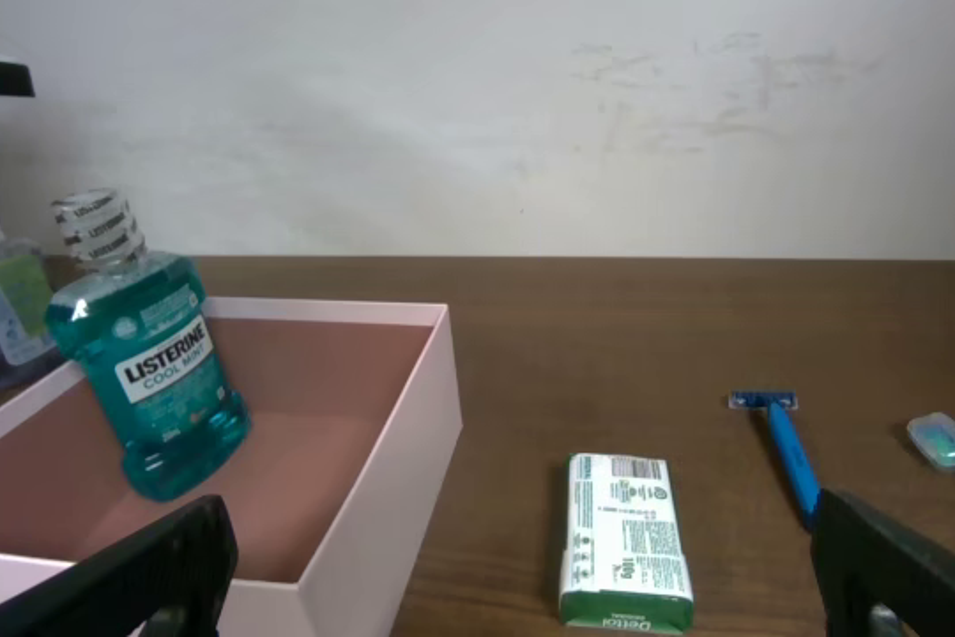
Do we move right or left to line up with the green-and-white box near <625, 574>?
Right.
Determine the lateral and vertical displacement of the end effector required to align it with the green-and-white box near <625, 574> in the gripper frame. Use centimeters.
5.0 centimeters to the right, 13.3 centimeters down.
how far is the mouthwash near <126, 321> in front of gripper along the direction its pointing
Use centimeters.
~18.5 centimeters.
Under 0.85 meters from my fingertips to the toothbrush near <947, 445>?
Yes.
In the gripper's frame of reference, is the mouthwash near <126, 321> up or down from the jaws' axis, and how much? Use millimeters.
49 millimeters down.
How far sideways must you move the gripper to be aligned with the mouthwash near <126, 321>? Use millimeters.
192 millimeters to the left.
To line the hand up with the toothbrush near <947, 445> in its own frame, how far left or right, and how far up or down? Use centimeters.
25.2 centimeters to the right, 13.3 centimeters down.
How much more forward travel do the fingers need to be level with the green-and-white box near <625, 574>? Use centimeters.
~10.7 centimeters.
